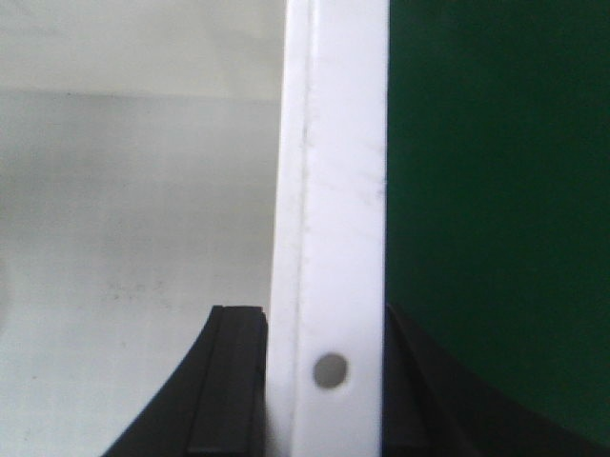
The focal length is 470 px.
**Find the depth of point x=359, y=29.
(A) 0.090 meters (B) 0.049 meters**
(A)

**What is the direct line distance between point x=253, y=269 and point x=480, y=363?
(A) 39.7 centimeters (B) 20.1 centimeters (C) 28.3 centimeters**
(B)

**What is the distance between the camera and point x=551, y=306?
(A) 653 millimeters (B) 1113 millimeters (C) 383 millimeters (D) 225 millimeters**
(C)

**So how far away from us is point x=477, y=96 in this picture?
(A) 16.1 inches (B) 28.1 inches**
(A)

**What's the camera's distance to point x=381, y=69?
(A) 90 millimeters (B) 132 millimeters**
(A)

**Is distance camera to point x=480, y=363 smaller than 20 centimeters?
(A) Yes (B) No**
(B)

